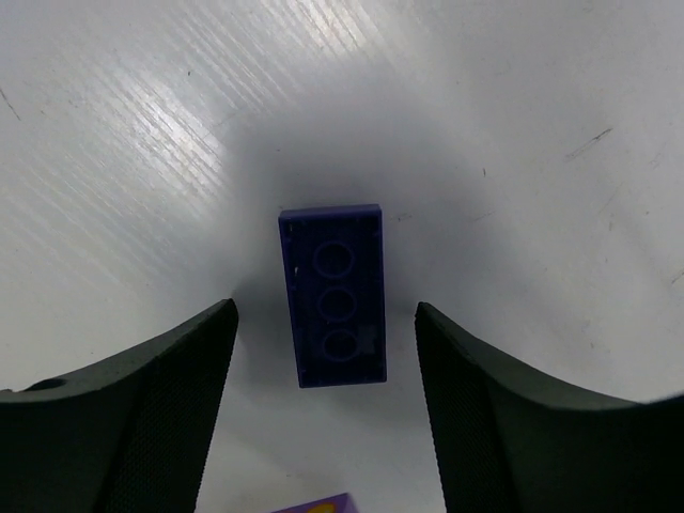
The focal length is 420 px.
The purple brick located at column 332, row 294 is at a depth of 13.6 cm.
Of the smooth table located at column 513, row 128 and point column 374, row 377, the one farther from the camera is point column 374, row 377.
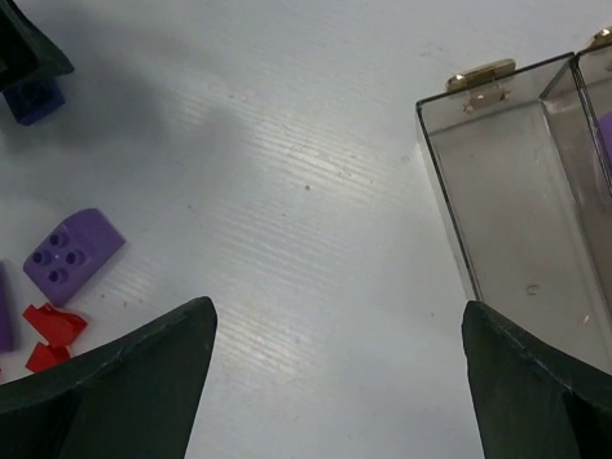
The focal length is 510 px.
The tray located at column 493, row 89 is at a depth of 26.5 cm.
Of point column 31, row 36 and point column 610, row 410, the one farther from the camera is point column 31, row 36.
